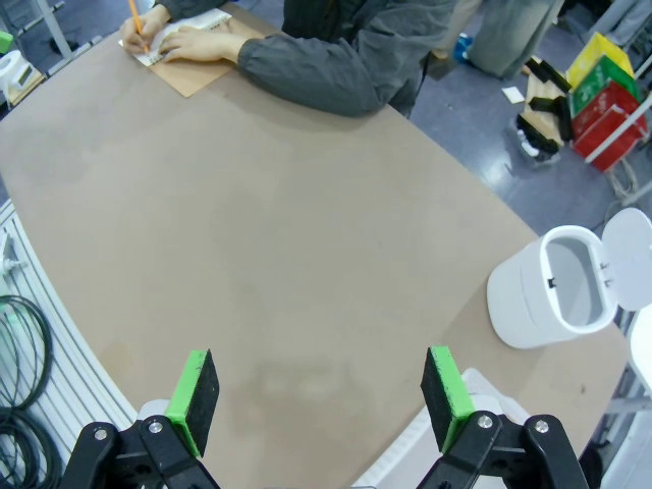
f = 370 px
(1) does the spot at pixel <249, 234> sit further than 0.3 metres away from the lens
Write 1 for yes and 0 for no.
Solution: 1
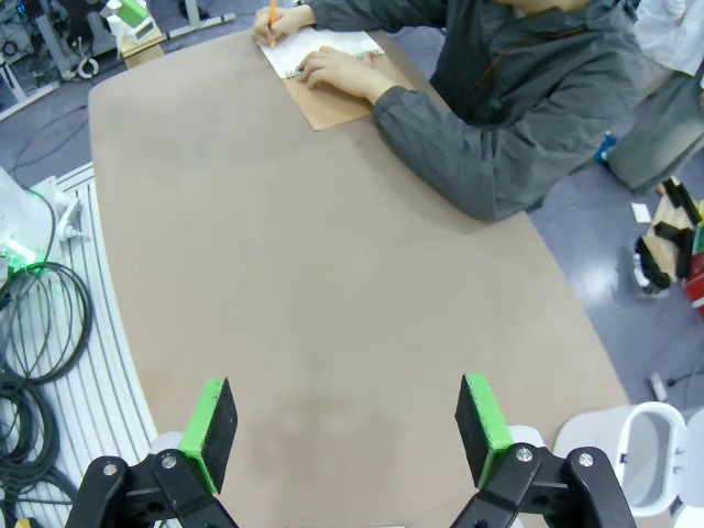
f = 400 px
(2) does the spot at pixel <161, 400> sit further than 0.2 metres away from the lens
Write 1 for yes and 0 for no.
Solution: 1
